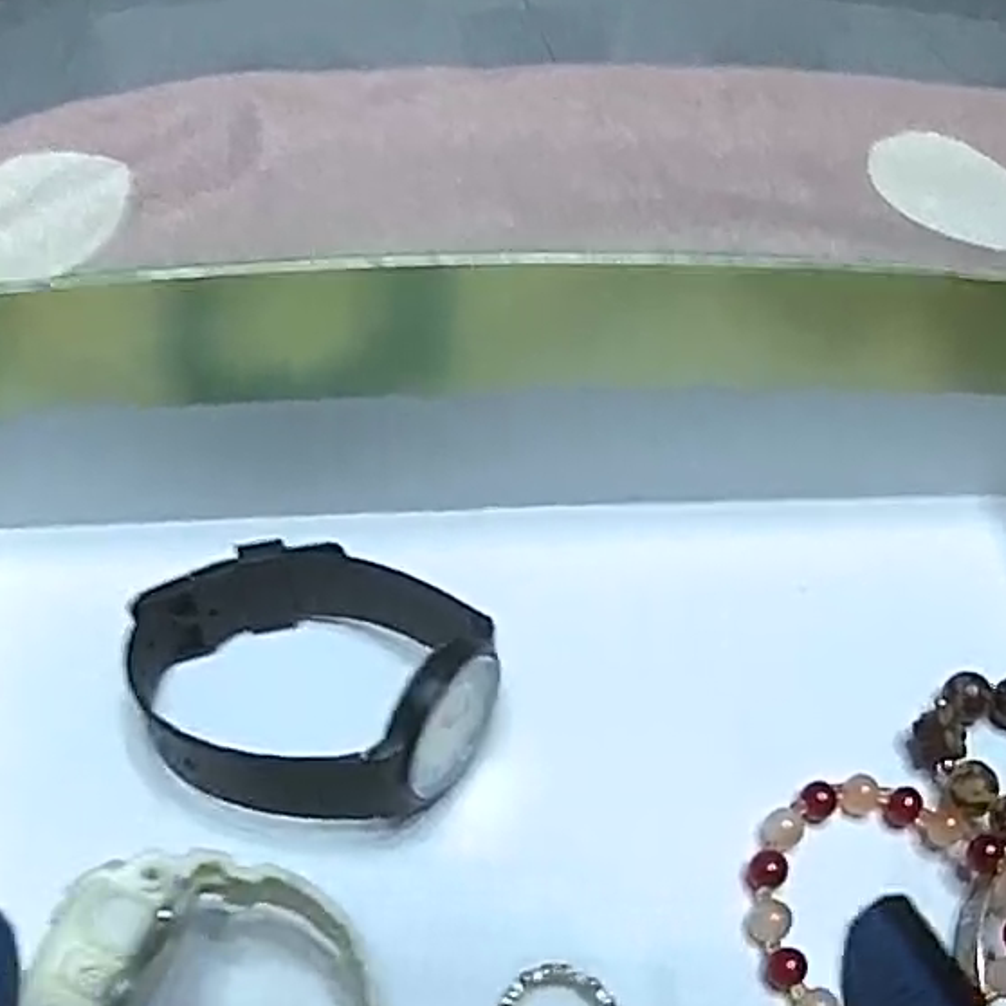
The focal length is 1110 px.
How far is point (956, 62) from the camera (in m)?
1.34
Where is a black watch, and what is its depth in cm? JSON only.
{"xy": [280, 583], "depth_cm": 22.7}
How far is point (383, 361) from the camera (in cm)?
21.6
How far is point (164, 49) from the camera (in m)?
1.27
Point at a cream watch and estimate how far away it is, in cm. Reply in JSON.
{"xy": [119, 923], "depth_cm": 15.9}
